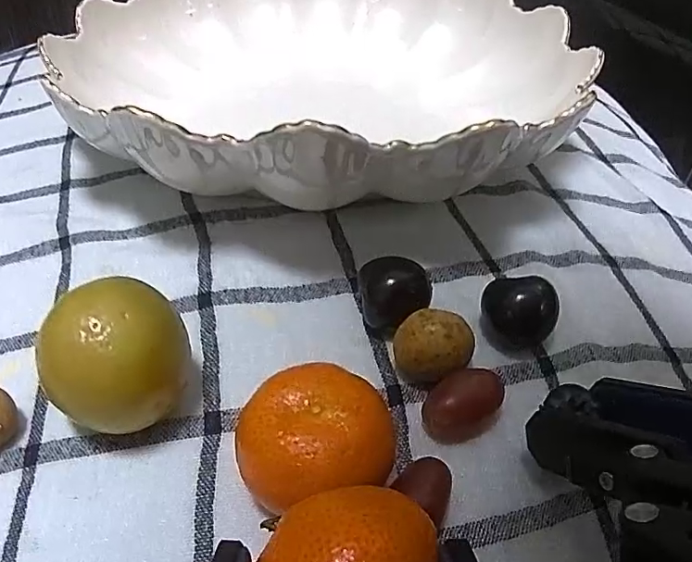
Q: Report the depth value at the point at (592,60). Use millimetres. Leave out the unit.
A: 257
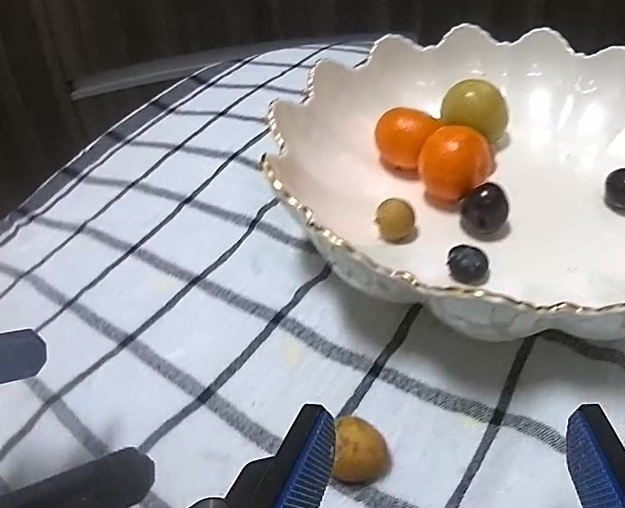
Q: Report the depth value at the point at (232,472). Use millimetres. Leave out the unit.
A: 196
